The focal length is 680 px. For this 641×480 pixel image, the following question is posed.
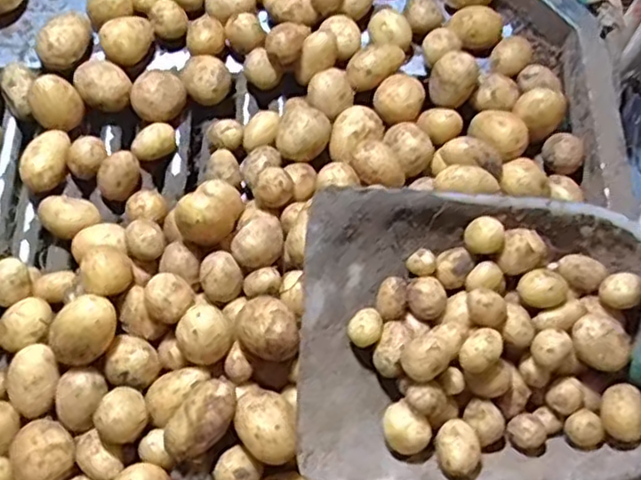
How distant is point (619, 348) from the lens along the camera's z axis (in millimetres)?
418

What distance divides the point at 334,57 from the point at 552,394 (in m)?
0.357

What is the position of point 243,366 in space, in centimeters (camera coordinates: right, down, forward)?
(-5.8, 9.5, 50.6)

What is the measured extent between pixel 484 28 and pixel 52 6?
0.429 m

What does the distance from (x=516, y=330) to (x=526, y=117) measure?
9.85 inches

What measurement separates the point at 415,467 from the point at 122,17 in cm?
46.7

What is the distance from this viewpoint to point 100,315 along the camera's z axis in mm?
487

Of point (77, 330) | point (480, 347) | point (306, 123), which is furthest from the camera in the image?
point (306, 123)

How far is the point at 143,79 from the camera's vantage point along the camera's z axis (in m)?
0.606

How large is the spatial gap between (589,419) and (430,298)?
0.124 m

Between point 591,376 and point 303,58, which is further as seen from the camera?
point 303,58

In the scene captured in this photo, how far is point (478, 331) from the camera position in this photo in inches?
16.63

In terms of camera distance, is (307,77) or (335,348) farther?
(307,77)

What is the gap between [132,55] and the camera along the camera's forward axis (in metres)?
0.623

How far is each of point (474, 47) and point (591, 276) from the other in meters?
0.302

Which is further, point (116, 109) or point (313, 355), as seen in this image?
point (116, 109)

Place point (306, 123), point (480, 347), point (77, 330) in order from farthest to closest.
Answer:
1. point (306, 123)
2. point (77, 330)
3. point (480, 347)

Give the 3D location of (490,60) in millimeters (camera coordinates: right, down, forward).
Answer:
(166, -175, 658)

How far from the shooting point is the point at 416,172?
23.20 inches

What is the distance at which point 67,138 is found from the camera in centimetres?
59.2

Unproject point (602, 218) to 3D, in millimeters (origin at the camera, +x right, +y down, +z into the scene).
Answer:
(187, -14, 448)

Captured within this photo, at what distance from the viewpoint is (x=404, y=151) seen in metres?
0.583

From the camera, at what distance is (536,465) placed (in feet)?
1.391
